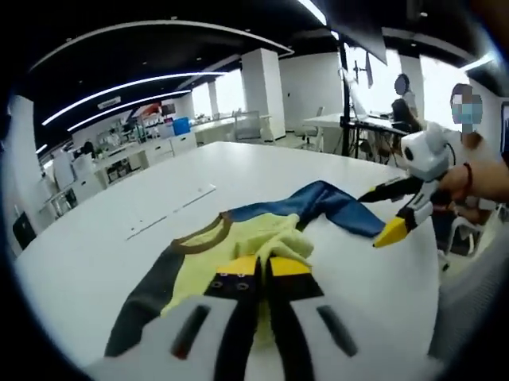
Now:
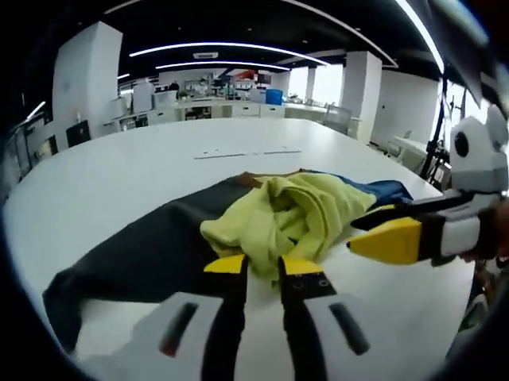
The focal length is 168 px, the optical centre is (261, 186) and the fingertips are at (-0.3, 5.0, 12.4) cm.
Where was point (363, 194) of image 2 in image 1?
[285, 218]
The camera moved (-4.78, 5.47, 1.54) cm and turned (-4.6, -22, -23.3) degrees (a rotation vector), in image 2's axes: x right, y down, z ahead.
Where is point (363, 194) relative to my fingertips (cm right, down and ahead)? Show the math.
Match in image 1: (285, 218)
Lens distortion: significant, but it mostly cancels in the depth
Corrected for the turn = (285, 218) rotated by (4.6, 22, 23.3) degrees = (341, 229)
Shift in y = 229 − 194 = 35 px
Pixels from centre = 229 − 186 = 43 px
Depth = (focal length × move down − pixels from centre × move ahead) / shift = (168 × 5.47 − 43 × 1.54) / 35 = (918.96 − 66.22) / 35 = 852.74 / 35 = 24.4 cm
Right of the camera ≈ 17.0 cm
Down from the camera ≈ 1.3 cm
From the fingertips = (right, down, depth) − fingertips = (17.0, 1.3, 24.4) − (-0.3, 5.0, 12.4) = (17.3, -3.7, 12.0) cm
Would closing now pinch that exact spot? no
